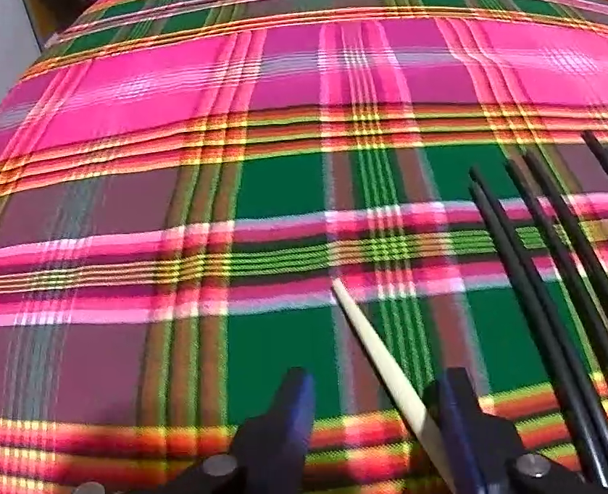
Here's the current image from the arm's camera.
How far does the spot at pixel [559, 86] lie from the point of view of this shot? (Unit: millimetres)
213 mm, roughly.
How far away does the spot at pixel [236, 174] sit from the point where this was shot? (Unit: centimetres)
That's 18.5 cm.
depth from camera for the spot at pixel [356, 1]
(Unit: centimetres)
About 29.9 cm from the camera.
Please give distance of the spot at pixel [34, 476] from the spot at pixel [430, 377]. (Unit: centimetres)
Looks like 13.5 cm.
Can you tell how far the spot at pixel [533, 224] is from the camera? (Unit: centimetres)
It's 15.5 cm away.
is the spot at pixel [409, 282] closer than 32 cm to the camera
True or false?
true
